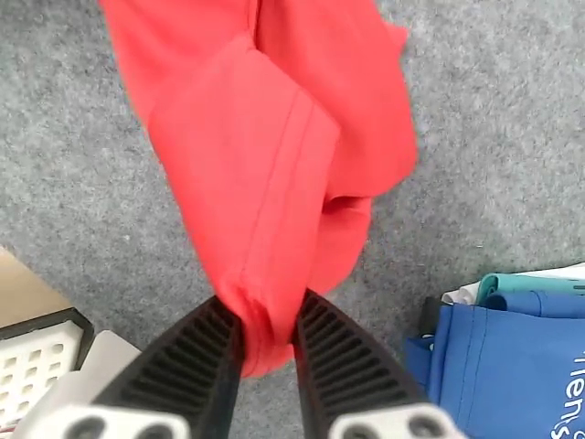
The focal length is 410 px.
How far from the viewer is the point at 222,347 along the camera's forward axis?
0.102 m

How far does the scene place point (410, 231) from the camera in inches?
9.76

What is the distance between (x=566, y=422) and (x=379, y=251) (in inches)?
5.36

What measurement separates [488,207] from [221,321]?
0.205m

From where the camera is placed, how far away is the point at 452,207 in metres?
0.251

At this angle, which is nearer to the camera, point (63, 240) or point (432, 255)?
point (63, 240)

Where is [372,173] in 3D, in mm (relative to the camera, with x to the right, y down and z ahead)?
(37, -24, 212)

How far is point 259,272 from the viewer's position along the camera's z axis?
11.7 cm

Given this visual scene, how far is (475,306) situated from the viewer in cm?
21.3

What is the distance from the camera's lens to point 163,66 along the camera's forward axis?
0.163 m

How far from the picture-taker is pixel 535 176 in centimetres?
26.1

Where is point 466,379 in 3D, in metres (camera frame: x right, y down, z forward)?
(0.085, 0.082, 0.212)

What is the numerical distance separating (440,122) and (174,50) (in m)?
0.151

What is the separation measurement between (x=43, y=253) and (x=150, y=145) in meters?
0.074

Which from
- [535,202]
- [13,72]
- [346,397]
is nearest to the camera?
[346,397]

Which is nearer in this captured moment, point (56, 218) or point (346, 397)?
point (346, 397)

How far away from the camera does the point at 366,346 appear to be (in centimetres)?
10.0

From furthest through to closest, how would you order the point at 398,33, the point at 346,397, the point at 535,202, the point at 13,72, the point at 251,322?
the point at 535,202 → the point at 398,33 → the point at 13,72 → the point at 251,322 → the point at 346,397

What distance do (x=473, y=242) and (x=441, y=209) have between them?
3.2 cm

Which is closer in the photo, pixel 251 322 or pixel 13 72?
pixel 251 322

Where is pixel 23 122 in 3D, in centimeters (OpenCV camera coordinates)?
(-12.9, -4.6, 19.2)

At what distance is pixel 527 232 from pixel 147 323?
0.779 ft

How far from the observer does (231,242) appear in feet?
0.390
